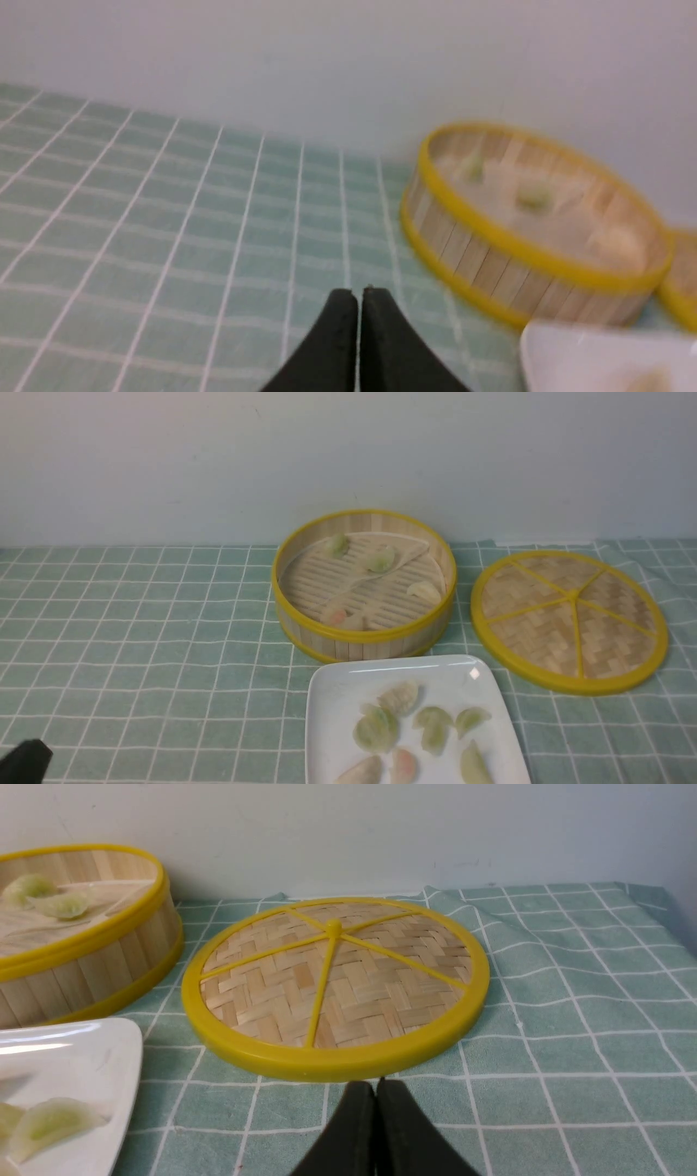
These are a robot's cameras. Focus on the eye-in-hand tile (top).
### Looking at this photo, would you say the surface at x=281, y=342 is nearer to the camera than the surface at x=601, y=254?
yes

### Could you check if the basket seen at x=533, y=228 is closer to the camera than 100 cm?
yes

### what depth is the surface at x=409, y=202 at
around 49 cm

